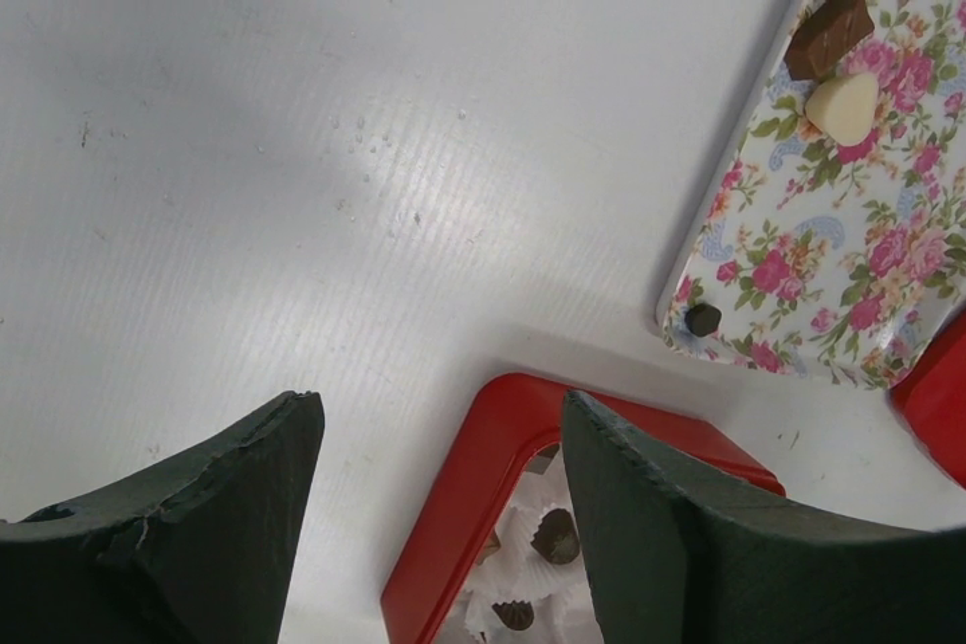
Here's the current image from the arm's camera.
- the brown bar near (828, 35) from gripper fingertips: 10 inches
